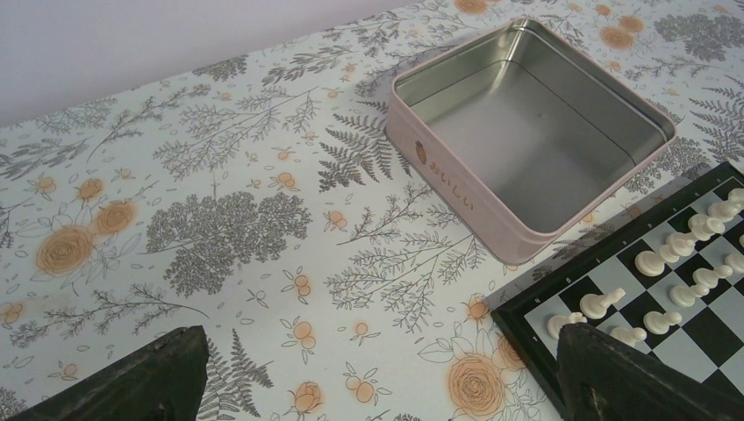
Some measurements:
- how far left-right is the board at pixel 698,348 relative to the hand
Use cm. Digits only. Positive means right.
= 22.6
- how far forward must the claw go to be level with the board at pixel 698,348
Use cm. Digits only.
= 13.1
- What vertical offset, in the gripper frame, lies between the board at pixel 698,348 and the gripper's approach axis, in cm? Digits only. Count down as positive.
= 13.0
